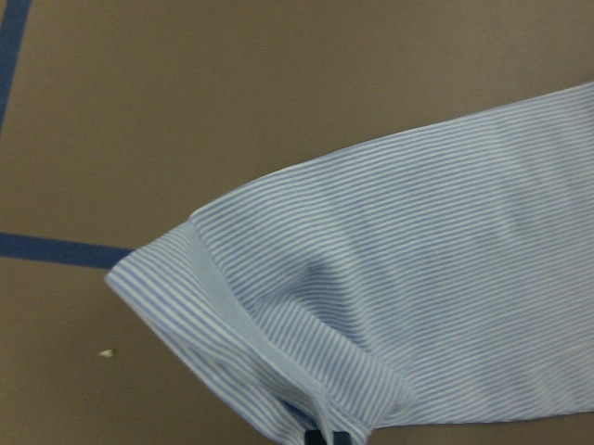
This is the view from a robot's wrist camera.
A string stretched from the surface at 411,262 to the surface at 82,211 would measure 16 centimetres.
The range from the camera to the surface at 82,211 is 20 centimetres.
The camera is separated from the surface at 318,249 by 21 centimetres.
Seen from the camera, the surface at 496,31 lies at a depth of 25 centimetres.
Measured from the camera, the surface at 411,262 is 22 centimetres away.
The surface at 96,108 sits 20 centimetres from the camera.
